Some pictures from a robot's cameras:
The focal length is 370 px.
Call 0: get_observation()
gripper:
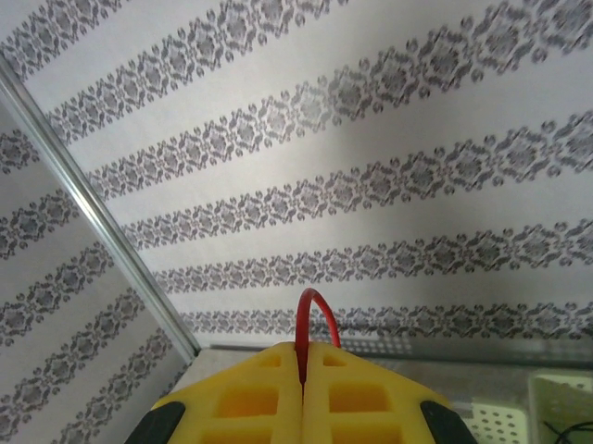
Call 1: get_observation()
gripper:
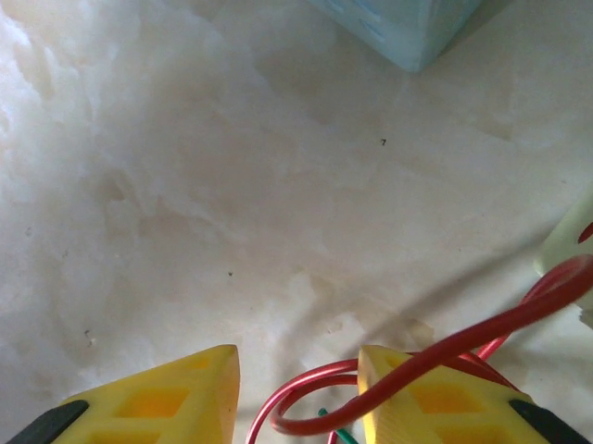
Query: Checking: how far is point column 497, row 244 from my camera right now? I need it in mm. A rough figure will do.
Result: Around 114 millimeters.
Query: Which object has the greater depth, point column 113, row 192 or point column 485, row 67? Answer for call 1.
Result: Point column 113, row 192 sits farther back.
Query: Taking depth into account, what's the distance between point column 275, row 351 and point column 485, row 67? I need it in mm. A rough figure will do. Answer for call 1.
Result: I'd say 120 millimeters.
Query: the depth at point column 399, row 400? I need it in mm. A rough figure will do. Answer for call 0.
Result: Point column 399, row 400 sits about 64 millimeters away.
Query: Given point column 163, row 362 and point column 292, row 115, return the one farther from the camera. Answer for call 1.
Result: Point column 163, row 362, I'd say.
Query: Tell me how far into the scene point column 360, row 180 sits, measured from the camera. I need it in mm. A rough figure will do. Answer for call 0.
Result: Approximately 539 millimeters.
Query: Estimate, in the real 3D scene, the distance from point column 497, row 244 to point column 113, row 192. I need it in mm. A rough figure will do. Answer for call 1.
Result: Roughly 146 millimeters.
